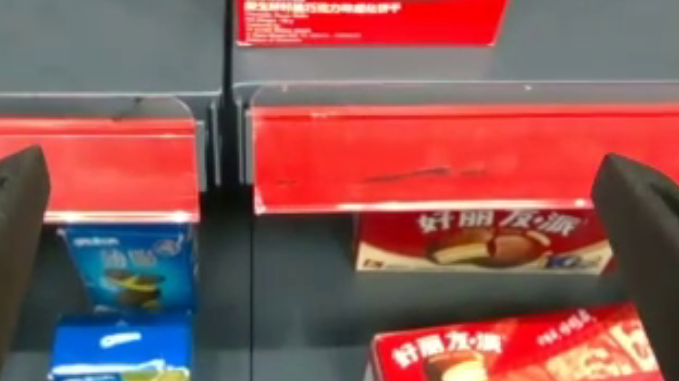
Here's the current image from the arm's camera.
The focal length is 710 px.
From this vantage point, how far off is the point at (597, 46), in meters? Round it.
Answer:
approximately 0.26 meters
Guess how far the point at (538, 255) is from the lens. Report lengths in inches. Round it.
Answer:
approximately 25 inches
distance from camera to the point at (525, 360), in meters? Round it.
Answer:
approximately 0.49 meters
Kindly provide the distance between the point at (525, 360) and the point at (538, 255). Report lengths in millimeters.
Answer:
approximately 165 millimeters
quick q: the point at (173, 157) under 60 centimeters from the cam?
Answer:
yes
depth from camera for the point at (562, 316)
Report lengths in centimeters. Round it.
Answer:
approximately 51 centimeters
